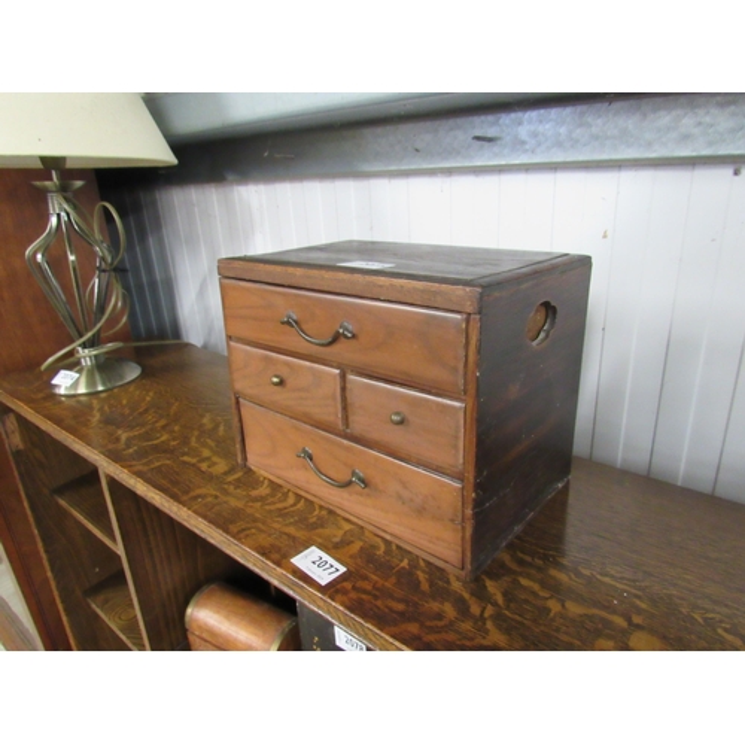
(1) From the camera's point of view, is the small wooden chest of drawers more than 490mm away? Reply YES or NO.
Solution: YES
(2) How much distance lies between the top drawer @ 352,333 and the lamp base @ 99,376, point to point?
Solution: ~697mm
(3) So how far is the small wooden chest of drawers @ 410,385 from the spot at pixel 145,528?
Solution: ~574mm
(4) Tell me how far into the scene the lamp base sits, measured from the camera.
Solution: ~1342mm
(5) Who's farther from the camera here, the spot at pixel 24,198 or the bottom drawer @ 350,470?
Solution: the spot at pixel 24,198
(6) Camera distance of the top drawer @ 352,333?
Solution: ~810mm
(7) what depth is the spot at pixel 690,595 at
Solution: ~782mm
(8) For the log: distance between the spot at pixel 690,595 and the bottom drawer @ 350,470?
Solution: ~371mm
